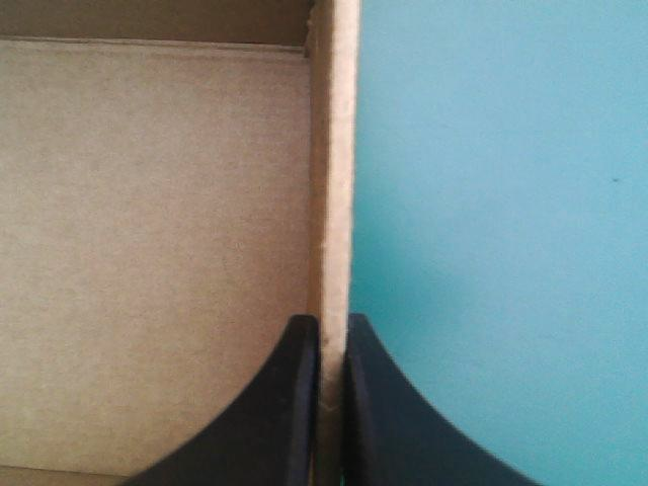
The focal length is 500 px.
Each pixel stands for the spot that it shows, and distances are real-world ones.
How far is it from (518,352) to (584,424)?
1.48 inches

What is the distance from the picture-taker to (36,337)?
191 mm

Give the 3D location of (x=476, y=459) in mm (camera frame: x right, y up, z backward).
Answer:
(20, -31, -65)

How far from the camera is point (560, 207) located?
7.73 inches

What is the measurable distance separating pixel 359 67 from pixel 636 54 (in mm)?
106

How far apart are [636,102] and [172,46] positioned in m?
0.174

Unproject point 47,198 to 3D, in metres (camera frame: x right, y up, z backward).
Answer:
(-0.100, 0.007, -0.183)

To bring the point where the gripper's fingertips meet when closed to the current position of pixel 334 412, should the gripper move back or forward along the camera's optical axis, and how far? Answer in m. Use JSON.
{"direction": "back", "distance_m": 0.023}

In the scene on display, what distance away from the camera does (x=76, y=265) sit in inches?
7.36

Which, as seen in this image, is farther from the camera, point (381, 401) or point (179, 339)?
point (179, 339)

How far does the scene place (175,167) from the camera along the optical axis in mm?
180

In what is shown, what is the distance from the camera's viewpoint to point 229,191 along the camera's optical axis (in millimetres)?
182

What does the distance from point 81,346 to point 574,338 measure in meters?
0.189

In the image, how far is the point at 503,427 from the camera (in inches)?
7.84

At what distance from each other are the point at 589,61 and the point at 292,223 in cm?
13.1

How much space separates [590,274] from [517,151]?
5.6 centimetres

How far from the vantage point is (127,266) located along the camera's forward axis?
0.186 meters

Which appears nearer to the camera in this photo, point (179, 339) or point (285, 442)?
point (285, 442)

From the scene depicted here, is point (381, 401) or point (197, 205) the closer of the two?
point (381, 401)

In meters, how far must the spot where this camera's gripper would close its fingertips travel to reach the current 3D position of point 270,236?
0.070

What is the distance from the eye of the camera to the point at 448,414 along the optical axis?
0.200 metres

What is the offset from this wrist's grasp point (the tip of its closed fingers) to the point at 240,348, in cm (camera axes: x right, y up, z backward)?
(-3.3, -1.7, -6.8)

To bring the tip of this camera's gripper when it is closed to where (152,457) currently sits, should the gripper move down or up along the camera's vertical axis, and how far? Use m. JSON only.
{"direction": "down", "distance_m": 0.060}

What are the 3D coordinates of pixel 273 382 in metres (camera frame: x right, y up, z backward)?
(-0.008, -0.028, -0.087)

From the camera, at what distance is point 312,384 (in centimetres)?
9.1
